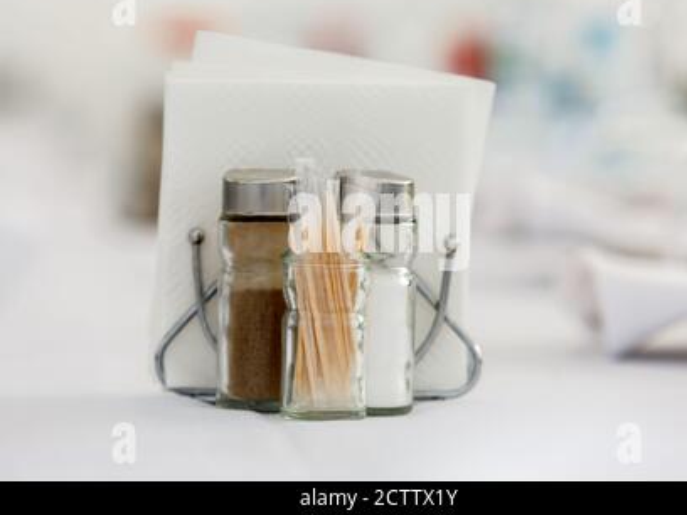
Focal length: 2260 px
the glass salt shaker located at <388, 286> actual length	84 mm.
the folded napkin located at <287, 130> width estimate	121 mm.
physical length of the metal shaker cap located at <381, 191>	27 mm.
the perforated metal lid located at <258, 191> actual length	25 mm.
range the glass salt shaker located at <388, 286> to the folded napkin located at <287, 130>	71 mm.
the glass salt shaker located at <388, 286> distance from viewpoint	780 mm.
